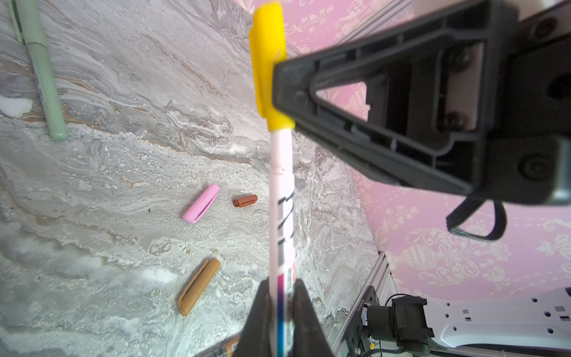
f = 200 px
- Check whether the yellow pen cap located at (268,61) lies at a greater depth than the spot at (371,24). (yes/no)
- no
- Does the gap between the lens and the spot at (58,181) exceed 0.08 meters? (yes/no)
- yes
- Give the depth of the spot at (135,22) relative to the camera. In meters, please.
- 0.262 meters
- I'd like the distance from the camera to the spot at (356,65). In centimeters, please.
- 7.5 centimeters
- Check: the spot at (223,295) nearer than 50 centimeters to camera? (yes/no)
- yes
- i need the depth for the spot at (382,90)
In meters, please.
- 0.102 meters
